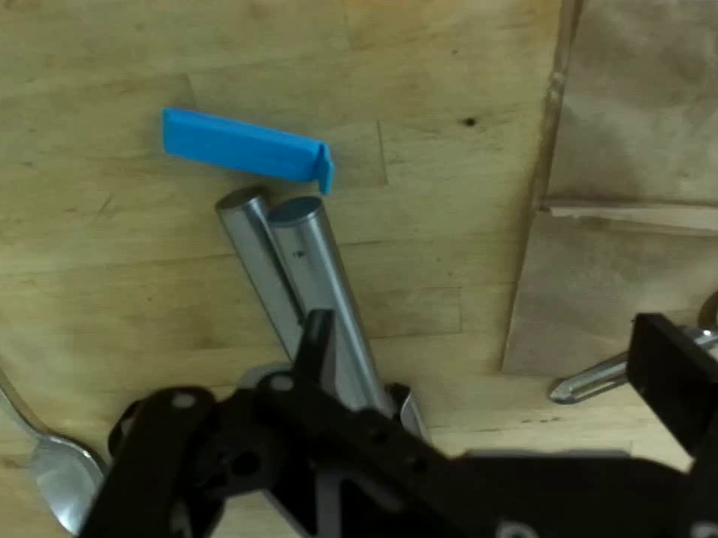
Suppose you stand behind the camera facing the same way. Which shoulder, left or right, is the blue clip farther from?

right

If the blue clip were slid sideways to the farther side edge of the photo, which edge would it reach, right or left?

right

